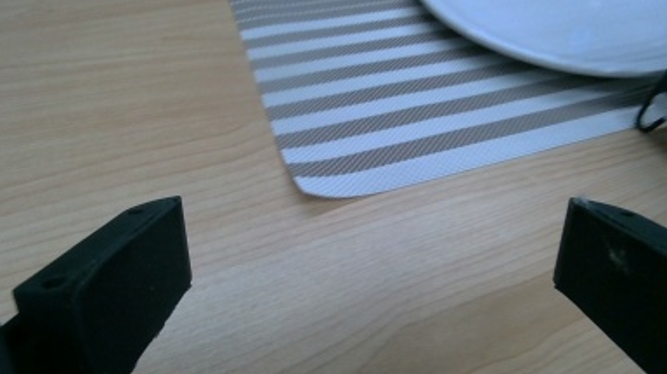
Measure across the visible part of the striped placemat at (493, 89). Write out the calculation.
True size ≈ 22.9 cm
Edges: (260, 89), (645, 89)
Size in pixels = 645 - 260 = 385 px
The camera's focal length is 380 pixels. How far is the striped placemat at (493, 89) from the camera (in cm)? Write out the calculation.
Depth = focal length × true size / size in pixels = 380 × 22.9 / 385 = 22.6 cm
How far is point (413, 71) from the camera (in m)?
0.226
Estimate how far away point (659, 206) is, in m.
0.172
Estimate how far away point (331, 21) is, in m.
0.257
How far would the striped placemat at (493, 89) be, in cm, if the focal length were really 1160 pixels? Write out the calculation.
Depth = focal length × true size / size in pixels = 1160 × 22.9 / 385 = 69.0 cm
